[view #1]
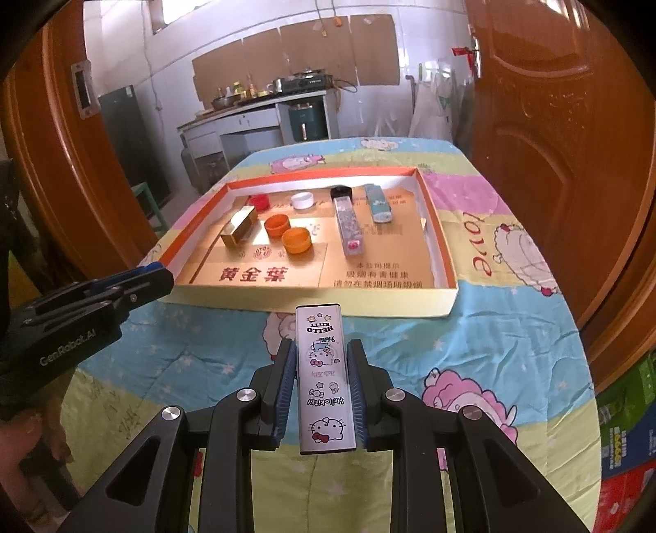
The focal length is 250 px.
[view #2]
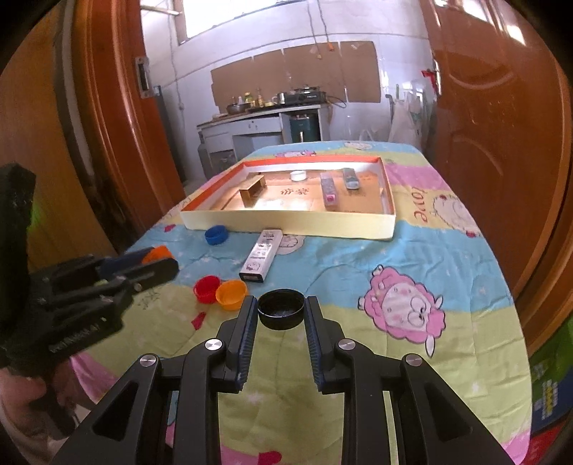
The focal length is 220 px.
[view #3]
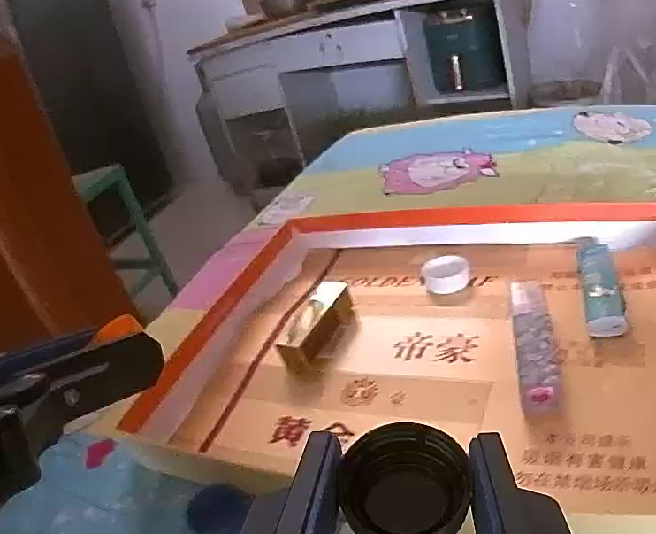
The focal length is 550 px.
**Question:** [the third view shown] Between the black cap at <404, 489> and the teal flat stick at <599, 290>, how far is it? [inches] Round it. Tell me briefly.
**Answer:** Estimated: 8 inches.

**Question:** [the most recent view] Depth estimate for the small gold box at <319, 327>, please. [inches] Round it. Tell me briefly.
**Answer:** 13 inches or so.

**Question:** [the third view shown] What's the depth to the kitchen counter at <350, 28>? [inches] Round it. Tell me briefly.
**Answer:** Somewhere near 66 inches.

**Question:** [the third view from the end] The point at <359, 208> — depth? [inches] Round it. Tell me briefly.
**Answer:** Estimated at 12 inches.

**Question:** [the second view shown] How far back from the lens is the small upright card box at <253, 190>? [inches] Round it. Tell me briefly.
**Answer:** Roughly 15 inches.

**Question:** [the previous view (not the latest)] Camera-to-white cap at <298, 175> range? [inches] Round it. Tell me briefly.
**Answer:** The camera is 16 inches from the white cap at <298, 175>.

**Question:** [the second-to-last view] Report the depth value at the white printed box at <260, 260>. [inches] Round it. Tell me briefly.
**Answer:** I'd estimate 9 inches.

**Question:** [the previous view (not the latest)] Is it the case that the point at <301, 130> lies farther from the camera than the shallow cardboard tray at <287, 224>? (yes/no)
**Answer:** yes

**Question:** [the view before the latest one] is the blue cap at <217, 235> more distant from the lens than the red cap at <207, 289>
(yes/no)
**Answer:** yes

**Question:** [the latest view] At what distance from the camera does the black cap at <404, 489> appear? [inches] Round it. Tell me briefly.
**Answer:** It's about 5 inches away.

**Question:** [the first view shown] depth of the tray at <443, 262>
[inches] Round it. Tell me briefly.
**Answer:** 8 inches, roughly.

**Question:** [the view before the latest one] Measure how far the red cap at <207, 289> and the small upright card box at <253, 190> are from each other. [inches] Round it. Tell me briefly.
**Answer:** 8 inches or so.

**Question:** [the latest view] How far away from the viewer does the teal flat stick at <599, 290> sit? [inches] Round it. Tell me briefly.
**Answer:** It's 11 inches away.

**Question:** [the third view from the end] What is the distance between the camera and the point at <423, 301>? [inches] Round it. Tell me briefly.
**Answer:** Roughly 7 inches from the viewpoint.

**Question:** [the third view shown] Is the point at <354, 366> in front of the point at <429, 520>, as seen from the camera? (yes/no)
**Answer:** no

